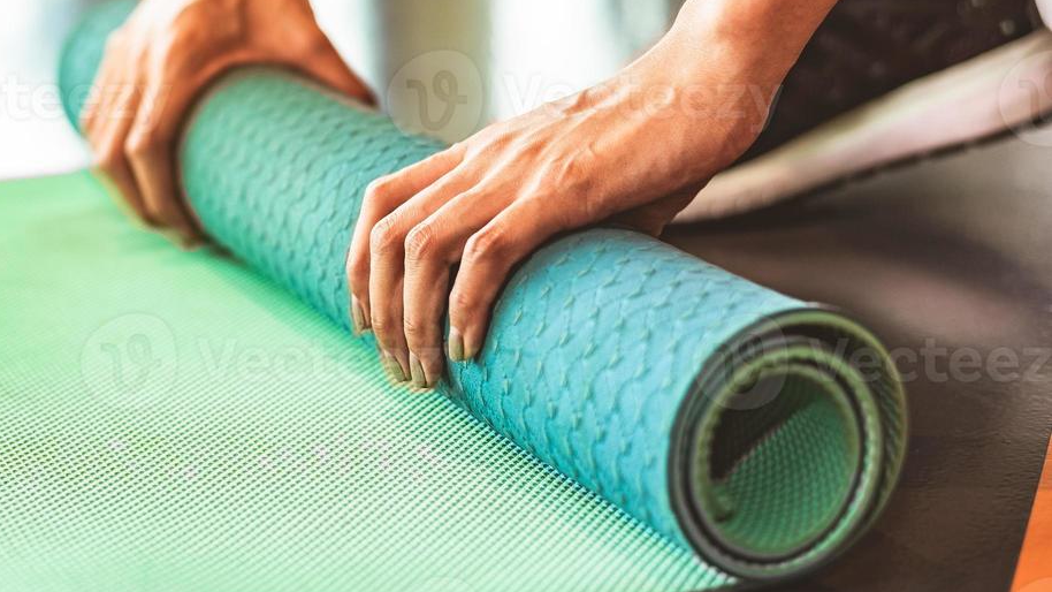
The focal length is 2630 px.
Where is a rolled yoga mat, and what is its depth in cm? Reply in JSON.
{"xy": [574, 334], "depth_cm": 132.4}
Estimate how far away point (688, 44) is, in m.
1.385
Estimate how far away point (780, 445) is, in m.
1.306
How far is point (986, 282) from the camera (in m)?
1.661
